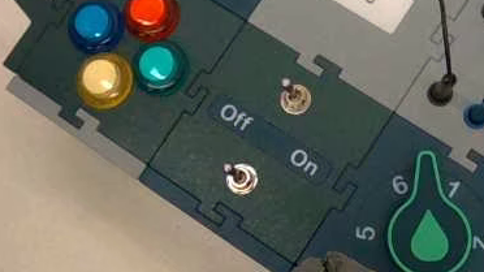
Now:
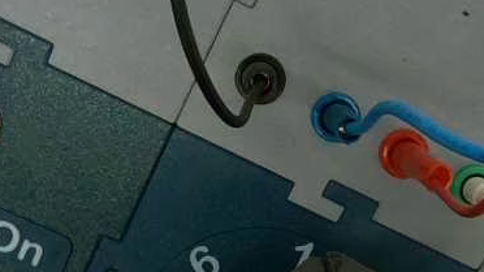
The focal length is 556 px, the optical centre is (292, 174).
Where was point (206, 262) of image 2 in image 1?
[400, 185]
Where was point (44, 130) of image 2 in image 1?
[330, 108]
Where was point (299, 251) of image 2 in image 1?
[451, 186]
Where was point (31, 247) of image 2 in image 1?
[312, 165]
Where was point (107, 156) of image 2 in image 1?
[358, 123]
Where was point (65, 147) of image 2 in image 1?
[339, 117]
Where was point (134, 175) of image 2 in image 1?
[370, 134]
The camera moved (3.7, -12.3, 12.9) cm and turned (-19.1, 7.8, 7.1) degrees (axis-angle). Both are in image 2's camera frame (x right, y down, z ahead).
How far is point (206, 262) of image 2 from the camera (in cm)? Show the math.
Match in image 1: (400, 185)
Lens distortion: small
With the camera's turn undone = (400, 185) rotated by (19.1, -7.8, -7.1) degrees = (315, -14)
Shift in y = -14 - 262 = -276 px
Pixels from centre = -14 - 174 = -188 px
Depth = (focal length * move down - pixels from centre * move ahead) / shift = (556 * (-12.3) - (-188) * 12.9) / (-276) = (-6838.8 - (-2425.2)) / (-276) = -4413.6 / (-276) = 16.0 cm
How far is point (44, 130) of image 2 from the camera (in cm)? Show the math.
Match in image 1: (330, 108)
Lens distortion: small
With the camera's turn undone = (330, 108) rotated by (19.1, -7.8, -7.1) degrees = (232, -95)
Shift in y = -95 - 130 = -225 px
Pixels from centre = -95 - 174 = -269 px
Depth = (focal length * move down - pixels from centre * move ahead) / shift = (556 * (-12.3) - (-269) * 12.9) / (-225) = (-6838.8 - (-3470.1)) / (-225) = -3368.7 / (-225) = 15.0 cm
